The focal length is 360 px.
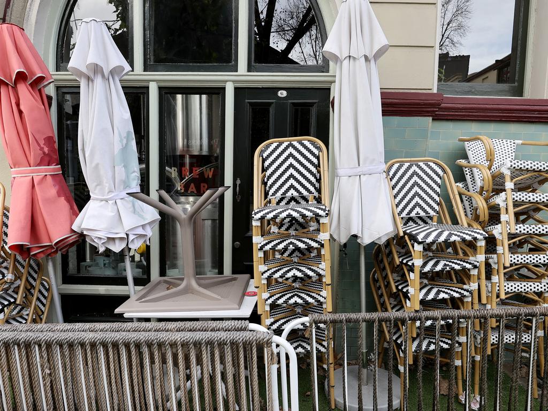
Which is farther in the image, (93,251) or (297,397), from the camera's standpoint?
(93,251)

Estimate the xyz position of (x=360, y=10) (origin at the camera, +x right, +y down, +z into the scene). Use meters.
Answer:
(0.56, -1.26, 2.34)

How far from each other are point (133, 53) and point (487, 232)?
3178 mm

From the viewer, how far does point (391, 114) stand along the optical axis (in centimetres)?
295

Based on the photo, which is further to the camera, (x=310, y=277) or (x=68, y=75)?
(x=68, y=75)

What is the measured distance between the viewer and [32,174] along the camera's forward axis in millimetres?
2500

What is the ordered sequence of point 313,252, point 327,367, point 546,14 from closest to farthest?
1. point 327,367
2. point 313,252
3. point 546,14

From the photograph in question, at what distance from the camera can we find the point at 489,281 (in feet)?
8.36

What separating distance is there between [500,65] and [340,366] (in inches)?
123

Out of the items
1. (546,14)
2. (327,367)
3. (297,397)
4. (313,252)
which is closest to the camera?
(297,397)

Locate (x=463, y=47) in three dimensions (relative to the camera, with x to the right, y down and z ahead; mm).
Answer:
(1797, -1502, 3439)

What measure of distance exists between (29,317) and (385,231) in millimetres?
2596

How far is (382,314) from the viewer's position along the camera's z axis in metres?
1.57

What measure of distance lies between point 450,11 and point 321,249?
9.03 ft

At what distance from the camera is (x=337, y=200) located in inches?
97.8

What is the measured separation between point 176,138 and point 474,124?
2.59m

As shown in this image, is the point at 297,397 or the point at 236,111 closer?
the point at 297,397

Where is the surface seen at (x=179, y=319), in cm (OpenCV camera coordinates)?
(-66, 79, 250)

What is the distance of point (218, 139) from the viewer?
324 centimetres

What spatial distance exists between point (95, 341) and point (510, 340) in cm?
254

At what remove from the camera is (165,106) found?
321 cm

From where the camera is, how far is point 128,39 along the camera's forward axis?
3180 mm

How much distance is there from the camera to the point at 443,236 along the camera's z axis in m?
2.17
